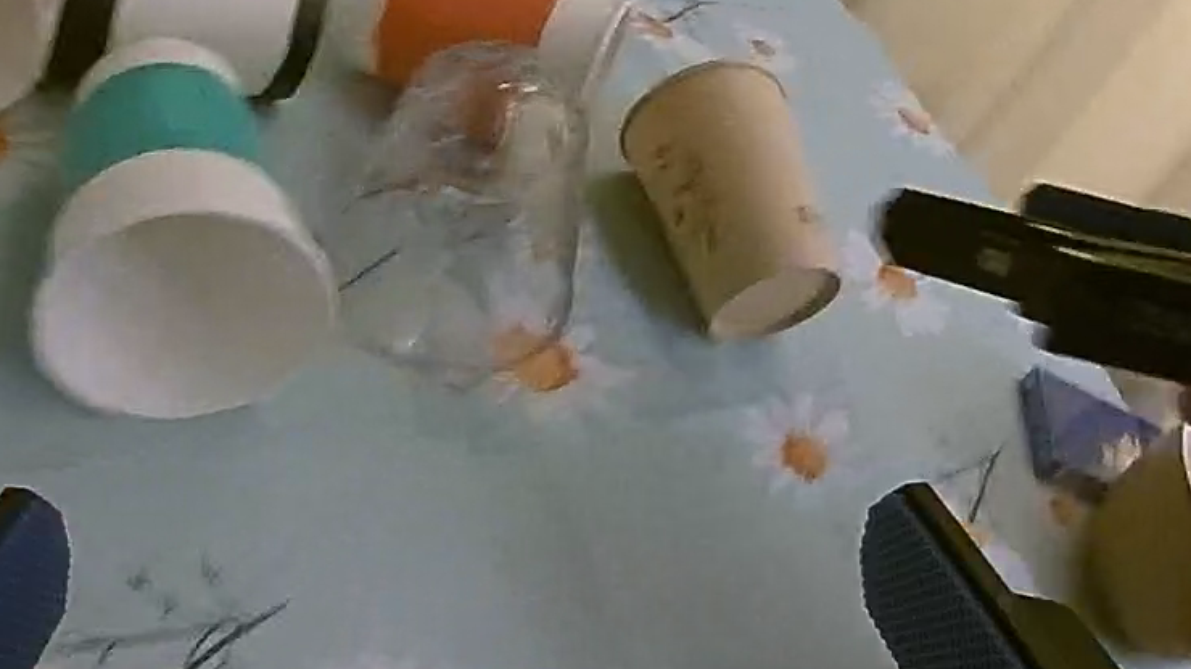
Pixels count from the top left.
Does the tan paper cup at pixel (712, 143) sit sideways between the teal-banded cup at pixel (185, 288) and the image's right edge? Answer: yes
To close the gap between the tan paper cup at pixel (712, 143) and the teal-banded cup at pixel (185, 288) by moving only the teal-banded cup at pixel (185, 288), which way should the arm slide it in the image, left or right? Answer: right
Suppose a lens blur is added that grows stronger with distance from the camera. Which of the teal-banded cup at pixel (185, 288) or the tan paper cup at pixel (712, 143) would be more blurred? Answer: the tan paper cup
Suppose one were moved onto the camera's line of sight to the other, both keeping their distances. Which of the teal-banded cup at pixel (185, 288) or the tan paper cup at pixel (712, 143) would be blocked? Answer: the tan paper cup
